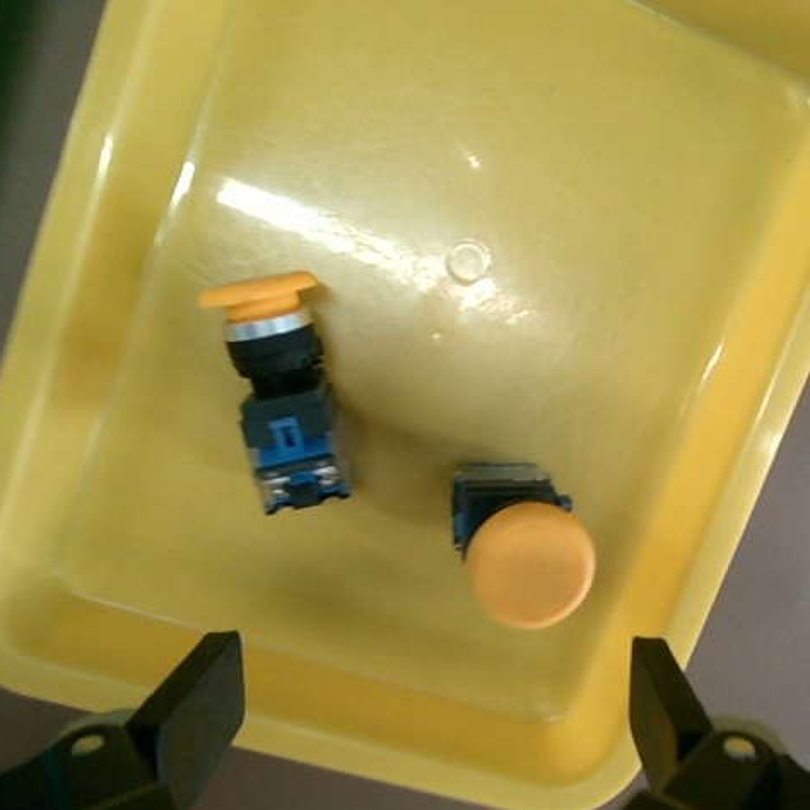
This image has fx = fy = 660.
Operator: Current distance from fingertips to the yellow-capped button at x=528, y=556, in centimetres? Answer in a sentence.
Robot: The yellow-capped button at x=528, y=556 is located 4 cm from the end effector's fingertips.
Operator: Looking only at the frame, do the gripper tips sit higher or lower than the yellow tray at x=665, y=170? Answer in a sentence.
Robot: In the frame, the gripper tips appear lower than the yellow tray at x=665, y=170.
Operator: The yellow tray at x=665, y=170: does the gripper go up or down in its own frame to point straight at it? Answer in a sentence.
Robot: In the gripper's frame, pointing straight at the yellow tray at x=665, y=170 requires the gripper to move up.
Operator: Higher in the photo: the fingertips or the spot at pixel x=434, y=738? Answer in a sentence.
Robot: In the photo, the fingertips appear higher than the spot at pixel x=434, y=738.
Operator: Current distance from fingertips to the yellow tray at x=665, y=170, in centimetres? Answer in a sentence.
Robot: The yellow tray is located 20 cm from the end effector's fingertips.
